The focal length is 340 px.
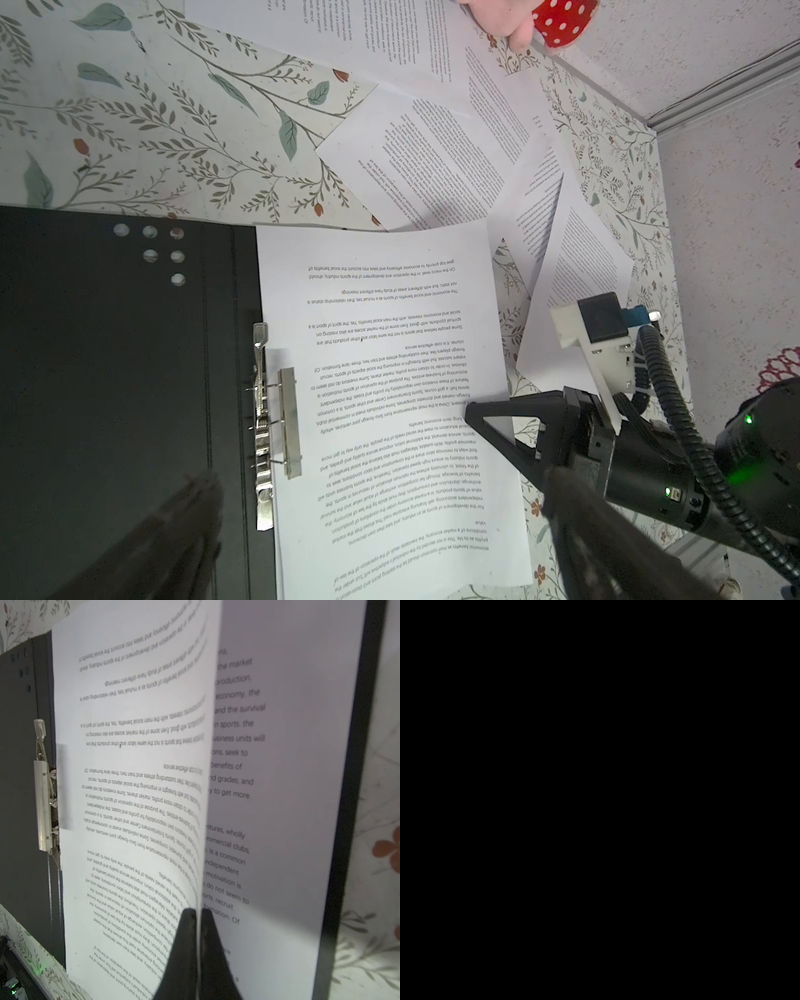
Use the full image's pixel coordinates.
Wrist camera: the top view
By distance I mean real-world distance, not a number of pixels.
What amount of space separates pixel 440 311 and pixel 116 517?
10.80 inches

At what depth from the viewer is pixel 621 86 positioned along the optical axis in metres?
0.665

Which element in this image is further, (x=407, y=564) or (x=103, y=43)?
(x=407, y=564)

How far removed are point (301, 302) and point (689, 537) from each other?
0.735 m

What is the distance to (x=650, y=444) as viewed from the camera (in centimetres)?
23.4

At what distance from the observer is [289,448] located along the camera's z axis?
0.738ft

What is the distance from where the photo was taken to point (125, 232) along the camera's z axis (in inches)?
8.16

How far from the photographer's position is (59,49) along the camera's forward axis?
20.2cm

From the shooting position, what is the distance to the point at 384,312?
30.3cm

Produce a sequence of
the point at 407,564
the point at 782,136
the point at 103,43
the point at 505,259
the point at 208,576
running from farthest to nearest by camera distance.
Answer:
the point at 782,136, the point at 505,259, the point at 407,564, the point at 103,43, the point at 208,576

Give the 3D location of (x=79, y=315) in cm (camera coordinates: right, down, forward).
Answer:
(-18.8, 0.9, 19.0)

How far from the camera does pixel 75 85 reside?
20.4cm

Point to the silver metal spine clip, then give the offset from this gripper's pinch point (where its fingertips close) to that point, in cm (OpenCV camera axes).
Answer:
(261, 426), offset (-9.5, 3.3, 14.2)

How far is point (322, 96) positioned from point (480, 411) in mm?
298

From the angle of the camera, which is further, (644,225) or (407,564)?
(644,225)

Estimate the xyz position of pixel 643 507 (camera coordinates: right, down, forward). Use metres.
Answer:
(0.162, 0.130, 0.230)

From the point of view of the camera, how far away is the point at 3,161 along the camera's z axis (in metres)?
0.182

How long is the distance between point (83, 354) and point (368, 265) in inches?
7.86
